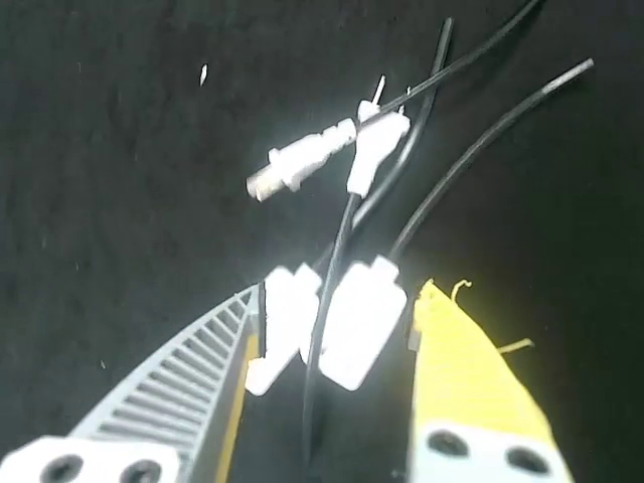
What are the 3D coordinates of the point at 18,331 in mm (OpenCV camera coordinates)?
(-143, 47, 224)

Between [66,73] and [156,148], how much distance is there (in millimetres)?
57

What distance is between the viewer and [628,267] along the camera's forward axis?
0.710ft

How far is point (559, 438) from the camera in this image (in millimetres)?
217

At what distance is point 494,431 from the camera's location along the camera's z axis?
7.9cm

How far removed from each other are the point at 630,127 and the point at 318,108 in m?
0.148

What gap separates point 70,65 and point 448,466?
23.8 cm

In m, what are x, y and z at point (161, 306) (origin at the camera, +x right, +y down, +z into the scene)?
(-0.073, 0.034, 0.223)

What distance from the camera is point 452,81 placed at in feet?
0.723

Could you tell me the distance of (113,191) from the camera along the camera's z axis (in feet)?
0.735

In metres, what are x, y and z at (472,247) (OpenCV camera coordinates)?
(0.077, 0.005, 0.218)

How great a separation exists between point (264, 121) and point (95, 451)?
6.91 inches

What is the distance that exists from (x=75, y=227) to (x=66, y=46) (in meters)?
0.089

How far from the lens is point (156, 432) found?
80 mm

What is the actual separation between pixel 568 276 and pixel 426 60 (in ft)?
0.401

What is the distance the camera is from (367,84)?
0.725 ft

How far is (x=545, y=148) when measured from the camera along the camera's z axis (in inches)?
8.59

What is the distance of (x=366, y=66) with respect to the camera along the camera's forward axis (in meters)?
0.221
